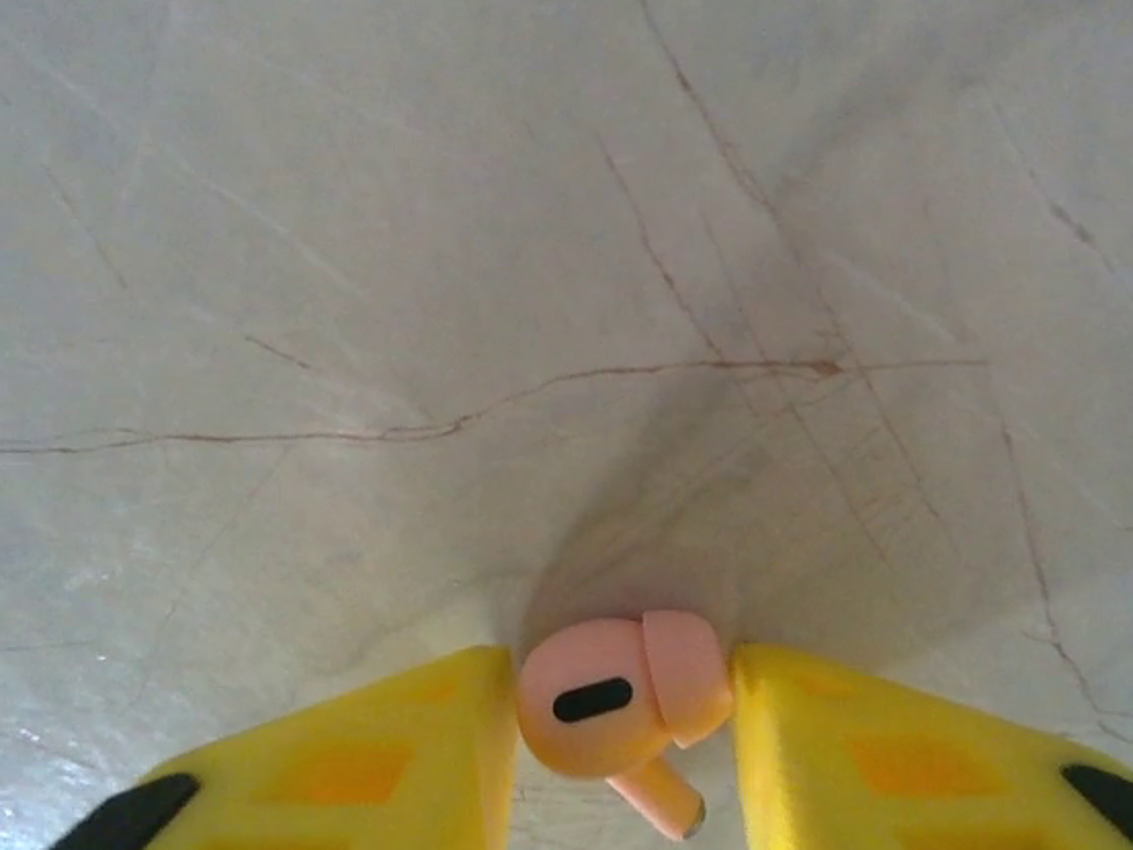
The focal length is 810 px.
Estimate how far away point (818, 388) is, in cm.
7.5
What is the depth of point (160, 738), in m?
0.103
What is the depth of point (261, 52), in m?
0.066
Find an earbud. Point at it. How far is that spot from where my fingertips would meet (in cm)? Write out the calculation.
Where the fingertips would meet: at (624, 687), depth ≈ 9.3 cm
Earbud: at (613, 689), depth ≈ 8.2 cm
Ahead = object depth - fingertip depth = 8.2 - 9.3 = -1.1 cm
Right of the fingertips ≈ -0.1 cm
Down from the fingertips ≈ -0.4 cm
Straight-line distance = sqrt(ahead^2 + right^2 + down^2) = sqrt((-1.1)^2 + (-0.1)^2 + (-0.4)^2) = 1.2 cm
